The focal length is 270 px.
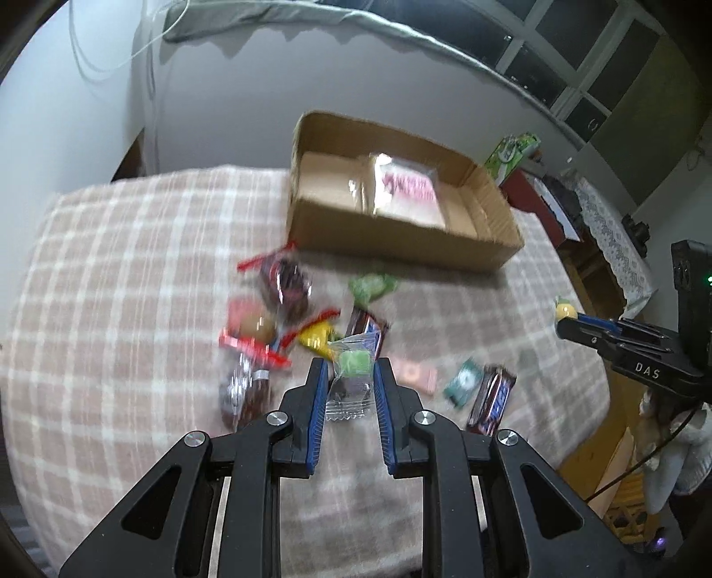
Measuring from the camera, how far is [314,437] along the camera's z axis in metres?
0.08

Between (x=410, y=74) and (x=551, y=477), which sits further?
(x=410, y=74)

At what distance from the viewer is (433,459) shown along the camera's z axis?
6.4 cm

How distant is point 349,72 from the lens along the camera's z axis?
19.91 inches

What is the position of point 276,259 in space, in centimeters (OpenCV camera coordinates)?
(-5.6, -2.7, 20.1)

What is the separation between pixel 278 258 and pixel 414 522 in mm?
237

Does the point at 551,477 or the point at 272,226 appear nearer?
the point at 551,477

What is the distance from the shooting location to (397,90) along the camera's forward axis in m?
0.57

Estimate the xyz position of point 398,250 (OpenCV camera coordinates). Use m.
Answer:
(0.045, -0.043, 0.256)

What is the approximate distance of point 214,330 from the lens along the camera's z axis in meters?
0.19

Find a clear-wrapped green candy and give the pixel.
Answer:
(354, 363)

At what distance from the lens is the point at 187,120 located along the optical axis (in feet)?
1.64

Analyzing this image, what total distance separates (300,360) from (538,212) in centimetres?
86.5

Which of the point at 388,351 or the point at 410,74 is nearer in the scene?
the point at 388,351

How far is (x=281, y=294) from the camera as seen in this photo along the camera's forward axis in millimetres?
191

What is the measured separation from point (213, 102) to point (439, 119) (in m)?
0.64

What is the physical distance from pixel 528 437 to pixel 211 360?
12.35 inches

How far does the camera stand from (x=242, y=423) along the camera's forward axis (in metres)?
0.14

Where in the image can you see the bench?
[111, 275]
